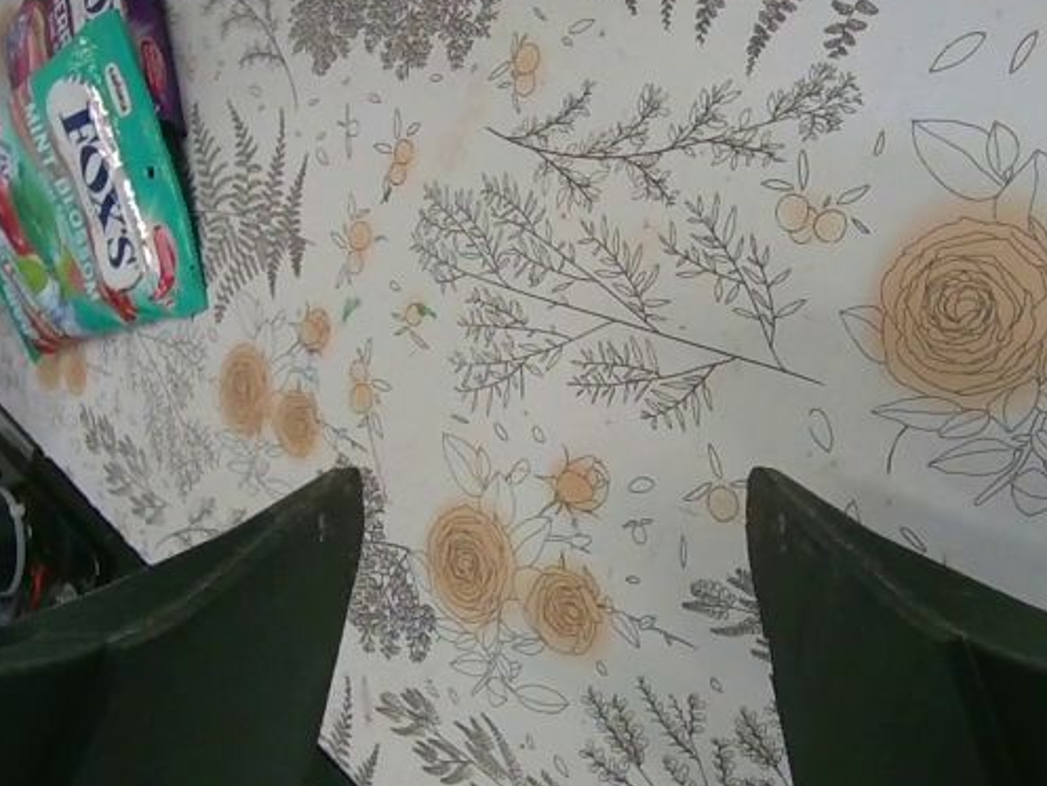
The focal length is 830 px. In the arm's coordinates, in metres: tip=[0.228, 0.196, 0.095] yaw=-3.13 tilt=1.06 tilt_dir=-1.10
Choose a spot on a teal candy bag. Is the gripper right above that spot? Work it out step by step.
Teal candy bag: at (64, 178)
Spot straight below the gripper: (754, 464)
Error right in the picture: about -0.338 m
Error up in the picture: about 0.125 m
Picture right, in the arm's axes = (cos(yaw), sin(yaw)) = (cos(-3.13), sin(-3.13)) = (-1.000, -0.012)
Picture up, in the arm's axes = (-sin(yaw), cos(yaw)) = (0.012, -1.000)
Move = error right * picture right + error up * picture up = -0.338 * (-1.000, -0.012) + 0.125 * (0.012, -1.000) = (0.340, -0.121) m
Target = tip + move = (0.228, 0.196) + (0.340, -0.121) = (0.568, 0.075) m
Length of the move = sqrt(0.340^2 + (-0.121)^2) = 0.361 m
Lined up (within 0.02 m)? 0.361 >= 0.02, so no
